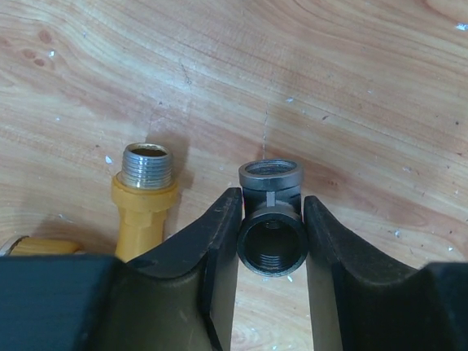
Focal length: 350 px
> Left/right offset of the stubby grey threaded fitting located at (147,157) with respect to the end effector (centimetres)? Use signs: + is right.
-5.1
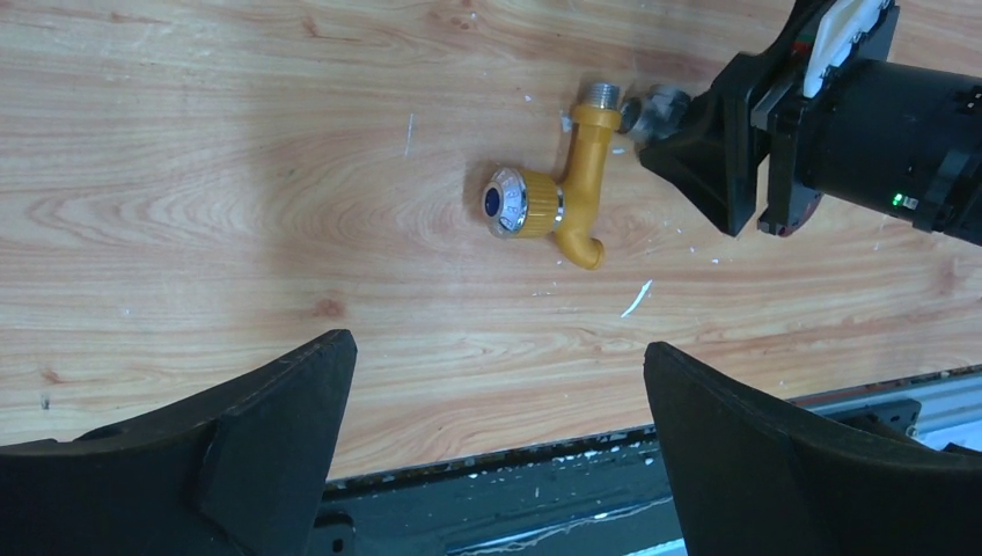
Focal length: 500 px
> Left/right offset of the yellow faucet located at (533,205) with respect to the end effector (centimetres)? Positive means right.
1.6
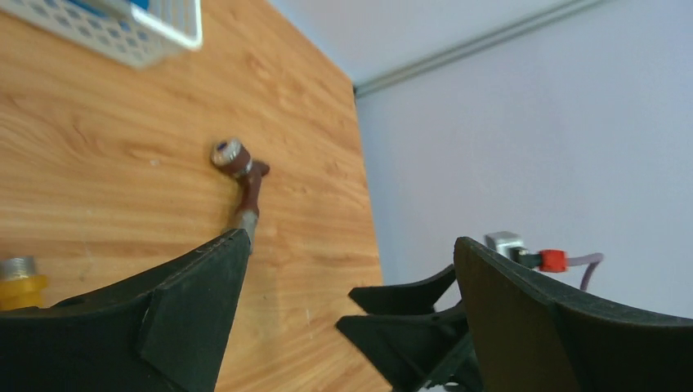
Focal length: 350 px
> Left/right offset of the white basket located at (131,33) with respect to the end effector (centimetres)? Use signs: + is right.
-19.1
